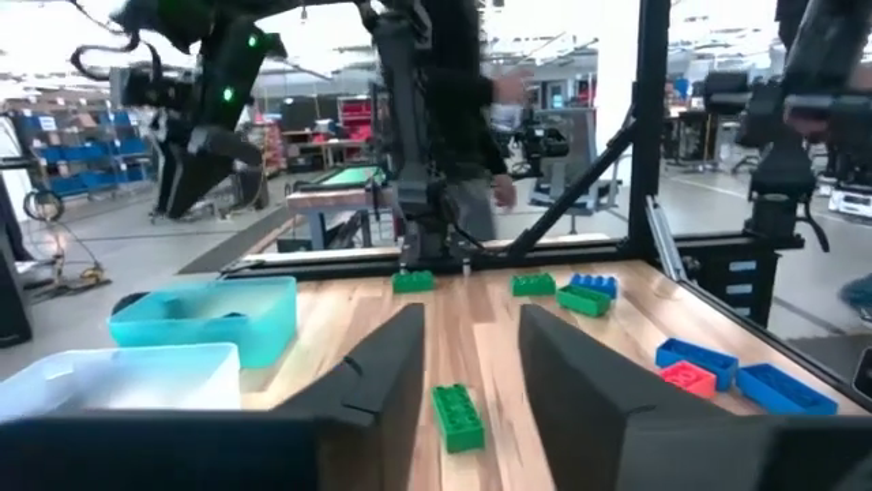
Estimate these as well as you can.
If the robot grabbed at the view's centre and missed the red-orange block at pixel [683, 374], which way should the next attempt move, right or left?
[A] right [B] left

A

To shift a zoomed-in viewing window from the red-orange block at pixel [683, 374] over to the green block at pixel [461, 427], would the window move left or right?
[A] right [B] left

B

